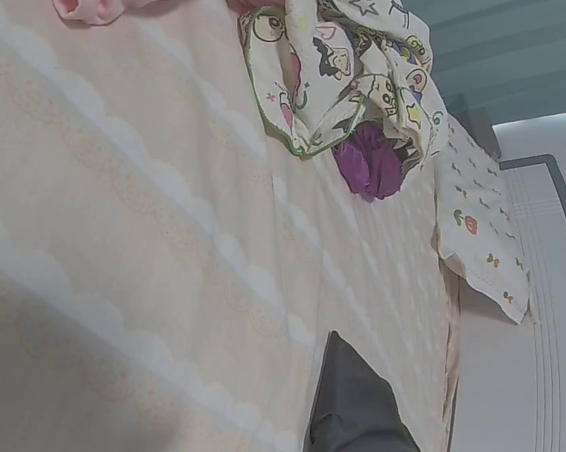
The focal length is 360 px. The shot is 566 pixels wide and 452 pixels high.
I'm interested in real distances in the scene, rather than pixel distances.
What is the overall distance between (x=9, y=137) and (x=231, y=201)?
129 millimetres

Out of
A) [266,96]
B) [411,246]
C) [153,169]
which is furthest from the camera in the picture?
[411,246]

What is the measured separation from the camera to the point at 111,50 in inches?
6.41

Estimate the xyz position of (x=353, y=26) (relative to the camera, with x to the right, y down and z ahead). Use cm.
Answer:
(7.7, -19.2, 35.7)

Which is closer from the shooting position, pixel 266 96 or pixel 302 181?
pixel 266 96

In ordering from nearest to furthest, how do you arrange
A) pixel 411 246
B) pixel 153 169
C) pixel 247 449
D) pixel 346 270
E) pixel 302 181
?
pixel 153 169 → pixel 247 449 → pixel 302 181 → pixel 346 270 → pixel 411 246

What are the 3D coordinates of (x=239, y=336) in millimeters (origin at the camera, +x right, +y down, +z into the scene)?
(-23, 62, 201)

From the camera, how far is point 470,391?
0.929 metres

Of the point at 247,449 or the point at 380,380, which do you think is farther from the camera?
the point at 380,380

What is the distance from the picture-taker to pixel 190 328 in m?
0.167

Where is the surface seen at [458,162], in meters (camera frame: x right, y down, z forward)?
(0.527, -0.197, 1.130)

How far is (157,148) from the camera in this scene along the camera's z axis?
17.4 cm

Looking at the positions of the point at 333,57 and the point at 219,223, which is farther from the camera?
the point at 333,57

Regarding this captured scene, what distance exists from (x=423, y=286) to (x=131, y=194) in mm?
669

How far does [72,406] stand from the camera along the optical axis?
10.3cm

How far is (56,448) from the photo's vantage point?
9.3cm

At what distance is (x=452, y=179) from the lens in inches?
40.94

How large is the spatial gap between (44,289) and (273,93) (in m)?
0.229

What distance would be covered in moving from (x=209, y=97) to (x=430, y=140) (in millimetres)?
264

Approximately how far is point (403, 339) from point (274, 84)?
415 mm

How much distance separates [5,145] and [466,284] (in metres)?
1.267

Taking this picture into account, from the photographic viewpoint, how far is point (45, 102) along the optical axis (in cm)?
12.4

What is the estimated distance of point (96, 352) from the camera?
0.118 meters
